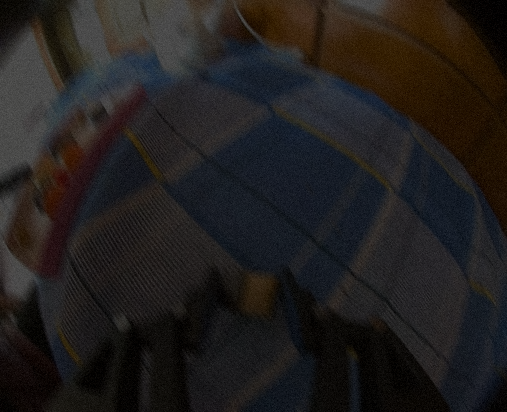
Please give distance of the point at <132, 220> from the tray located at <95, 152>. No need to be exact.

11 centimeters

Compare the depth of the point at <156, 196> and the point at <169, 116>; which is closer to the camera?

the point at <156, 196>

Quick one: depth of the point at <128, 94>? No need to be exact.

22 centimeters

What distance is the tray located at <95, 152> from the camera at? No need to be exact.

16 centimeters

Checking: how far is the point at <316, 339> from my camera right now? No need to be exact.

6 centimeters

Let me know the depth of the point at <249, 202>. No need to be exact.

16 centimeters

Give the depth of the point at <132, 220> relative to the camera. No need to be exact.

14 centimeters

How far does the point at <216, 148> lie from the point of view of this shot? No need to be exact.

18 centimeters

